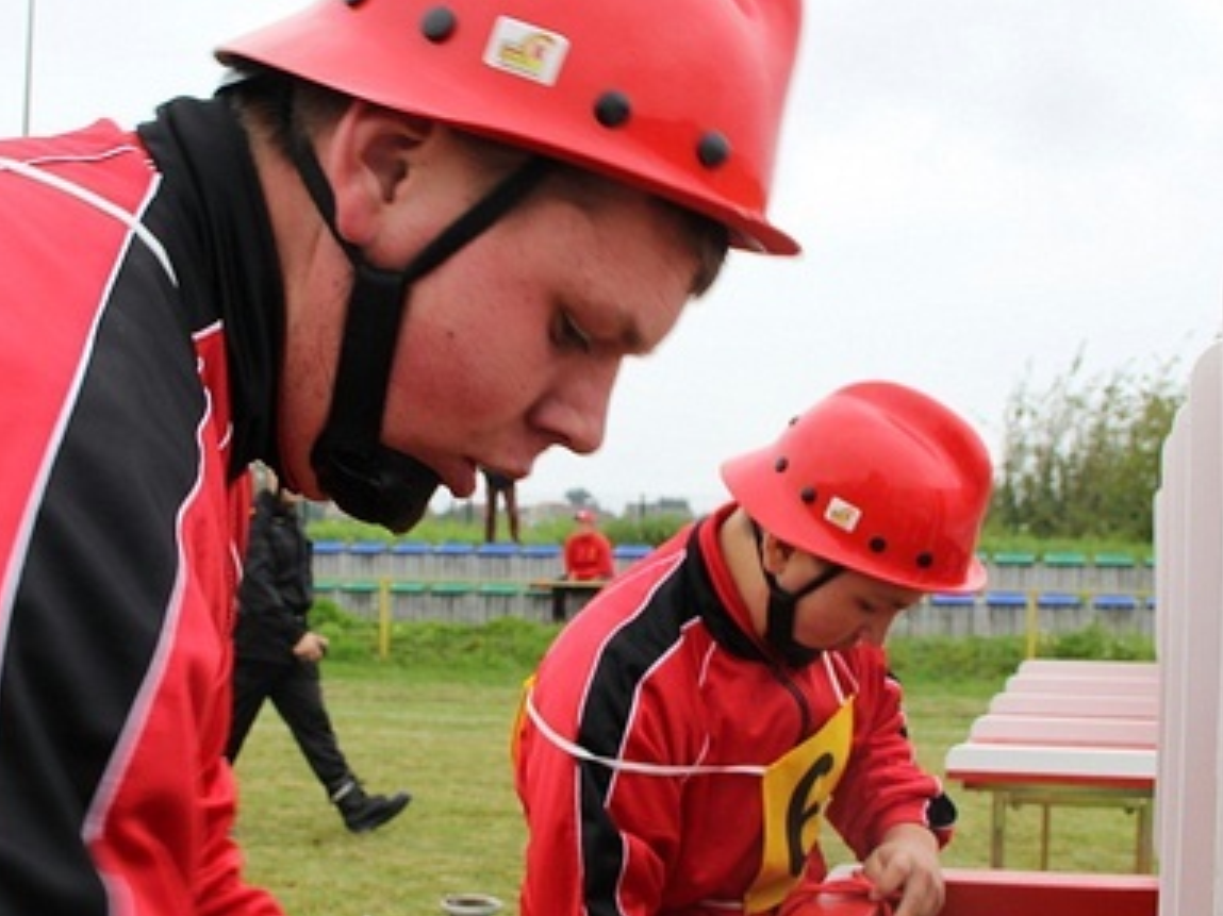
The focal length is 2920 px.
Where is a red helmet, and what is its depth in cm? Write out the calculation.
Pixel: (576, 20)
Edges: (225, 46), (787, 65)
Size in the image = √((787 − 225)² + (65 − 46)²) = 562 px
Actual size ≈ 30.8 cm
Depth = focal length × actual size / size in the image = 2920 × 30.8 / 562 = 160.0 cm
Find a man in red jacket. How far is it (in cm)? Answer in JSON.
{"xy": [739, 729], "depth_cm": 304.1}
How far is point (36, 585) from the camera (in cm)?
127.4
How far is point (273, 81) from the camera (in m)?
1.629
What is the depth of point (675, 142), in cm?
157.7
